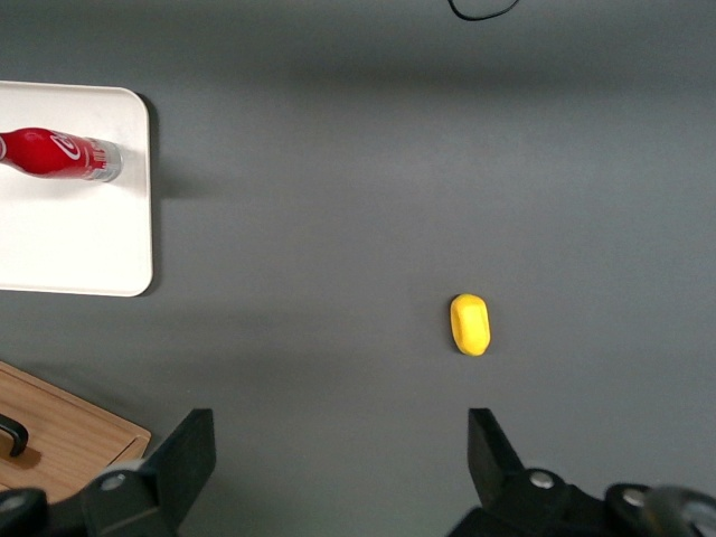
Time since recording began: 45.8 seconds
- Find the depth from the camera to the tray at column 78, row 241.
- About 22.4 inches from the camera.
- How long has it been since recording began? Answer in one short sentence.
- It has been 45.8 seconds since recording began.
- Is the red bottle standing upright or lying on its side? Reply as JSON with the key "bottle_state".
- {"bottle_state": "lying on its side"}
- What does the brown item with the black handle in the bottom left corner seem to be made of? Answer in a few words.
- Wood
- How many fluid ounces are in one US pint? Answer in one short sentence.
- There are 16 US fluid ounces in one US pint.
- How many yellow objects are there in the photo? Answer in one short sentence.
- There is one yellow object.
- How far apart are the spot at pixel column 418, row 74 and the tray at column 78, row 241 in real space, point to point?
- Close to 19.5 inches.
